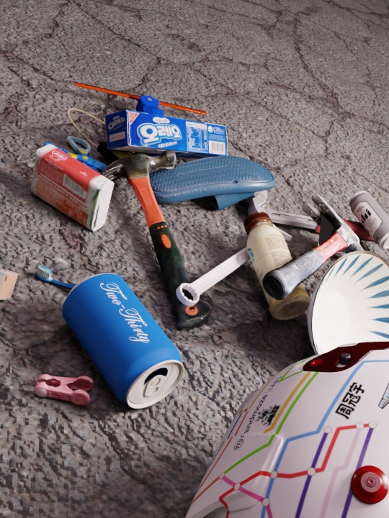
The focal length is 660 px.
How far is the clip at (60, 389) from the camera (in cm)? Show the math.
Edge pixels: (34, 385), (89, 397)
True span parallel to the image plane ~ 5.8 cm
Span in pixels = sqrt((89 - 34)**2 + (397 - 385)**2) = 56 px
Depth = focal length * true span / span in pixels = 660 * 5.8 / 56 = 68.4 cm
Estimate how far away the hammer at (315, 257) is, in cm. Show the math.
Edge pixels: (264, 290), (342, 219)
True span parallel to the image plane ~ 14.9 cm
Span in pixels = sqrt((342 - 264)**2 + (290 - 219)**2) = 105 px
Depth = focal length * true span / span in pixels = 660 * 14.9 / 105 = 93.7 cm
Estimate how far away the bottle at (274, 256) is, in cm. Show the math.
Edge pixels: (253, 213), (295, 317)
True span parallel to the image plane ~ 15.9 cm
Span in pixels = sqrt((295 - 253)**2 + (317 - 213)**2) = 112 px
Depth = focal length * true span / span in pixels = 660 * 15.9 / 112 = 93.7 cm
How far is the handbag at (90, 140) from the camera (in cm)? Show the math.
Edge pixels: (70, 107), (121, 158)
True span parallel to the image plane ~ 11.9 cm
Span in pixels = sqrt((121 - 70)**2 + (158 - 107)**2) = 72 px
Depth = focal length * true span / span in pixels = 660 * 11.9 / 72 = 109.1 cm
